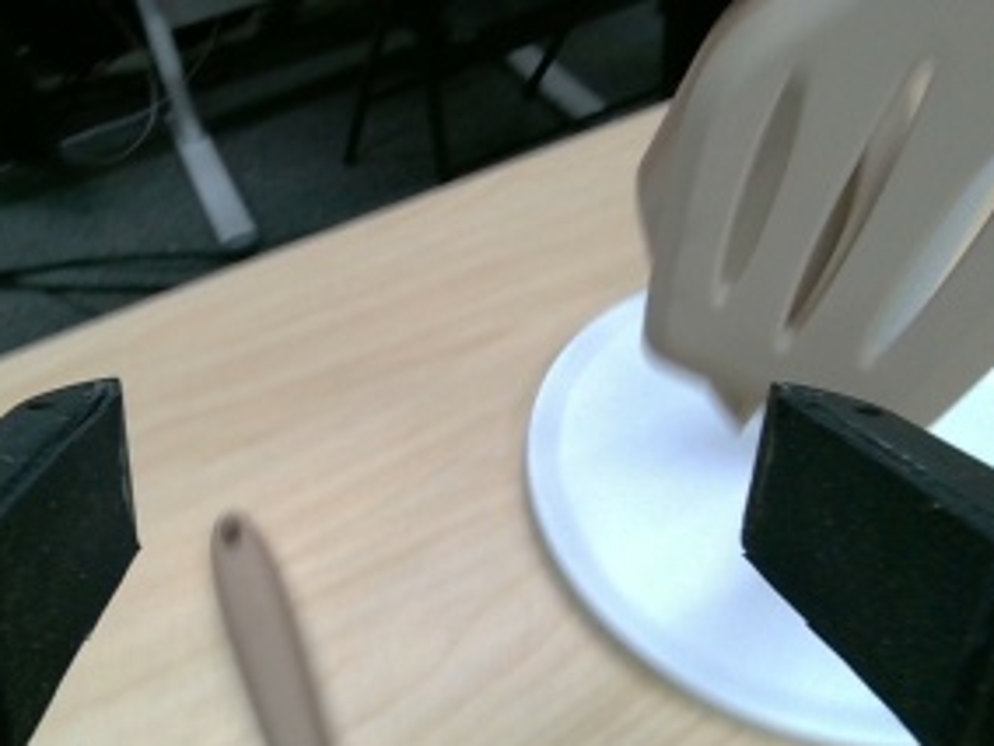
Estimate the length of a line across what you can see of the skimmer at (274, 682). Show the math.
Physical span: about 2.3 cm
Edge pixels: (245, 692), (308, 671)
Span in the image = sqrt((308 - 245)^2 + (692 - 671)^2) = 66 px
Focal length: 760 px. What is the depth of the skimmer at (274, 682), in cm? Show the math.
Distance from the camera = focal length * physical span / span in the image = 760 * 2.3 / 66 = 26.5 cm
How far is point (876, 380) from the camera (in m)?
0.17
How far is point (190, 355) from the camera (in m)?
0.37
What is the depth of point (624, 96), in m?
1.59
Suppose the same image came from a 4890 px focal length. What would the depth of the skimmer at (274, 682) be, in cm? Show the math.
Distance from the camera = focal length * physical span / span in the image = 4890 * 2.3 / 66 = 170.4 cm
